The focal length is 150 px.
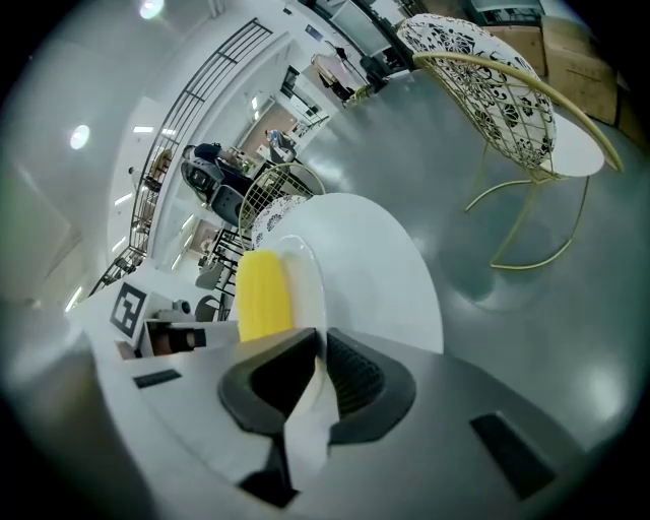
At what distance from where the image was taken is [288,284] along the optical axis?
13.6 centimetres

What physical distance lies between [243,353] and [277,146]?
2414 mm

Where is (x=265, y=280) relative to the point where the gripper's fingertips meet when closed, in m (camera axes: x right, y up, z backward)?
(-0.047, 0.030, -0.029)

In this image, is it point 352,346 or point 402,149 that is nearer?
point 352,346

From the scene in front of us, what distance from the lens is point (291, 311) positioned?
0.426 ft

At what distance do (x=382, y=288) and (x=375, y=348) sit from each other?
63mm

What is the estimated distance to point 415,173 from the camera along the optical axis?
93.7 cm

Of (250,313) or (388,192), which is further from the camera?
(388,192)

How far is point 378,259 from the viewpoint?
0.143m

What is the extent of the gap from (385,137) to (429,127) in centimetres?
51.6

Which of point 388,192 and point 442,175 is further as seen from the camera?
point 388,192

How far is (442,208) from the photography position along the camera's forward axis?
709 millimetres

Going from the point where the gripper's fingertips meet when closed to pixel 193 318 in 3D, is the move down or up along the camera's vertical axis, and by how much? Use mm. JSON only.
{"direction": "down", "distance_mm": 31}

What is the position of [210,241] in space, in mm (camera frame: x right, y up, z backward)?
(-1930, 250, -2272)

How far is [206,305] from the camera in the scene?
1.725 m

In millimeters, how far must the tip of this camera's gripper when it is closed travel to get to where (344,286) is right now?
65

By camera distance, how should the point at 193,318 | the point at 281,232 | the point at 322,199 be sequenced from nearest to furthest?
the point at 193,318 < the point at 322,199 < the point at 281,232

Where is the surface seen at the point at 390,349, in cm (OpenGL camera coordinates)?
(3.6, -5.1, -7.1)

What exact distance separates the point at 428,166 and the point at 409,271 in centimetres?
121.1

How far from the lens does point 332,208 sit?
23.4 cm

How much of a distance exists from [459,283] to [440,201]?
485 millimetres

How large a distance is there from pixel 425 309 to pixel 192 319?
0.846ft

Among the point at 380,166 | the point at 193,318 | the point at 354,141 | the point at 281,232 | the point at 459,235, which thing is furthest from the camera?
the point at 354,141

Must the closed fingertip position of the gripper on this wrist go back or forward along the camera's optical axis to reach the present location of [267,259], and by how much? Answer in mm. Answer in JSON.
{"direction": "forward", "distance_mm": 36}

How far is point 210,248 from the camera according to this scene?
7.356 feet

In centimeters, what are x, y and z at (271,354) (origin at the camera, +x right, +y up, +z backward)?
(-2.5, -4.8, -6.5)

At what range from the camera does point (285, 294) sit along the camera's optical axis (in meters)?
0.133
